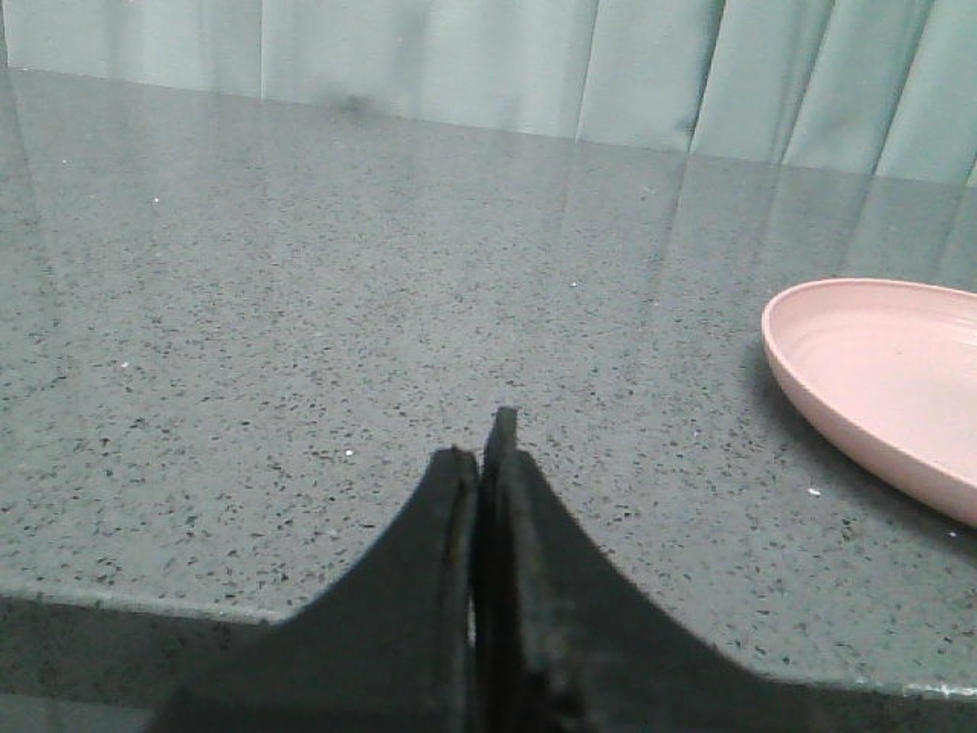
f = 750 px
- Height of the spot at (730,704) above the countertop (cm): 10.3
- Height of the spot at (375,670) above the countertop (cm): 10.1
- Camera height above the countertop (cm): 15.3
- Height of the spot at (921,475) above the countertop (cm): 2.2
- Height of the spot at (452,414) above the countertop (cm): 0.0
